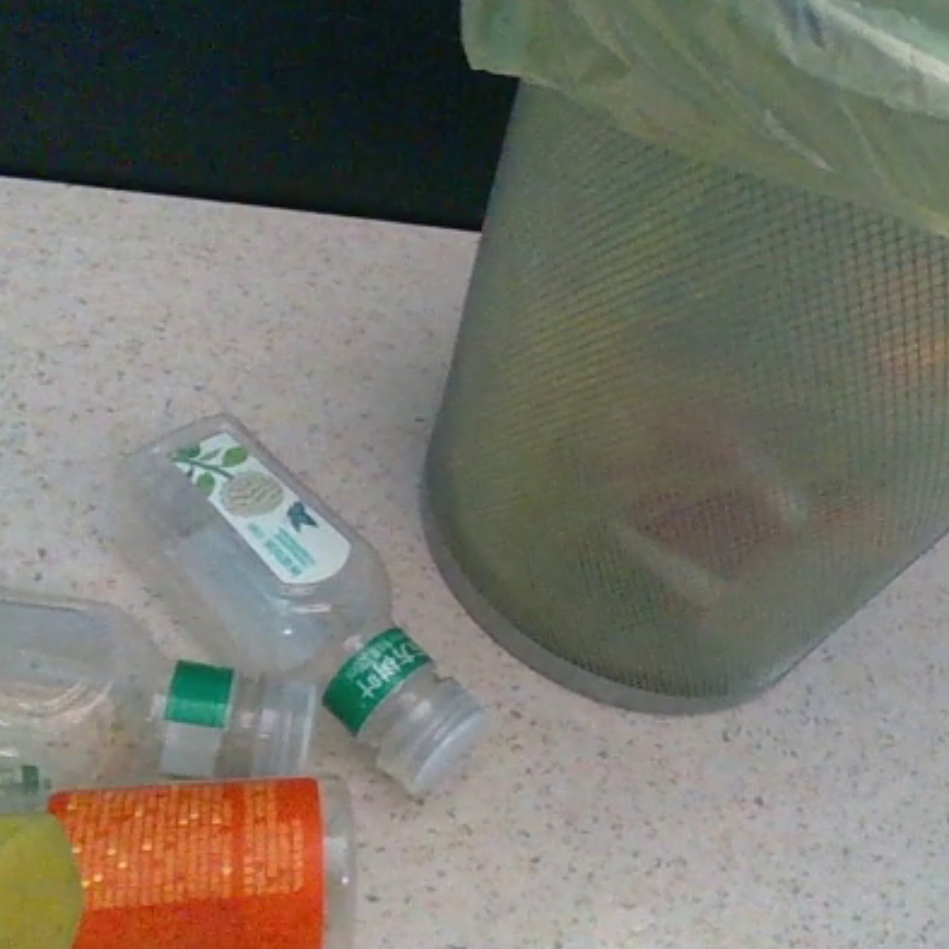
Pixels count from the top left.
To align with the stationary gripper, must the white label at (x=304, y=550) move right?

Yes.

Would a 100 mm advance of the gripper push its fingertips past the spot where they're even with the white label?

No.

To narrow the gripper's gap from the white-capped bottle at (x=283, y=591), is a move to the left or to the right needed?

Left.

